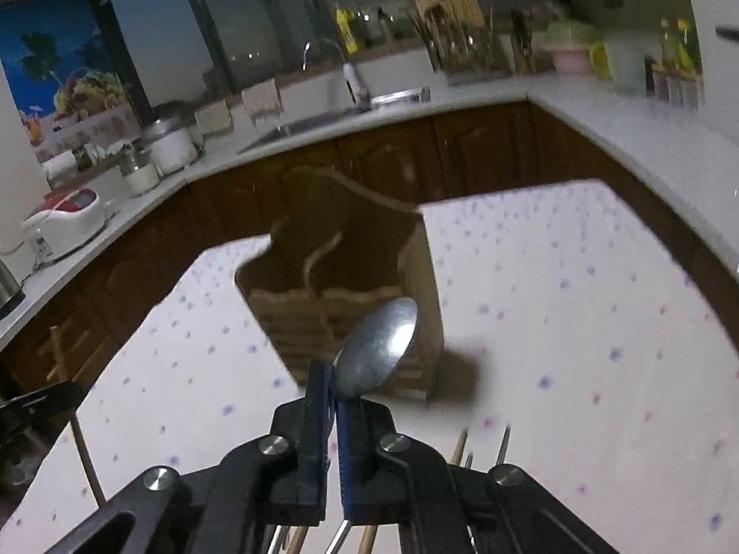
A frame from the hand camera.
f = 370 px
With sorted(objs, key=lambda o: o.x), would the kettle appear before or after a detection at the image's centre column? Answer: before
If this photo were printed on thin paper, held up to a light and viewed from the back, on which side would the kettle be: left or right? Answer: right
